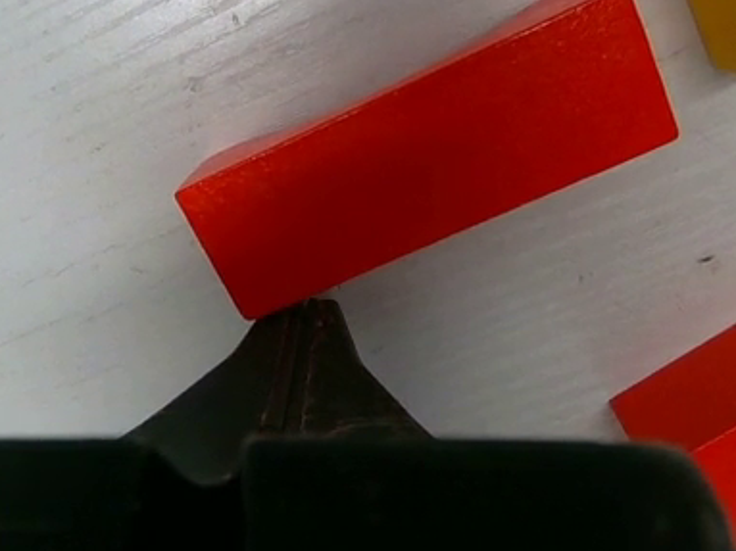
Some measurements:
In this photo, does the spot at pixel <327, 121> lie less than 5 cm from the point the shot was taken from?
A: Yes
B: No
B
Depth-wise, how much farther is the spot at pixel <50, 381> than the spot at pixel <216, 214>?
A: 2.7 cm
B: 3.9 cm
B
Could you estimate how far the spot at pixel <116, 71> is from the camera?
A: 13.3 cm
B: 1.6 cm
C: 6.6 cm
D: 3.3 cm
A
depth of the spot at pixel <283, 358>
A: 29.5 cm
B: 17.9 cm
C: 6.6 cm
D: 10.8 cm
D
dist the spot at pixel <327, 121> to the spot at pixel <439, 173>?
1.9 cm
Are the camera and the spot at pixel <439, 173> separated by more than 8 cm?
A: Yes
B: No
A
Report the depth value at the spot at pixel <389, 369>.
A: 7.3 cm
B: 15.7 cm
B
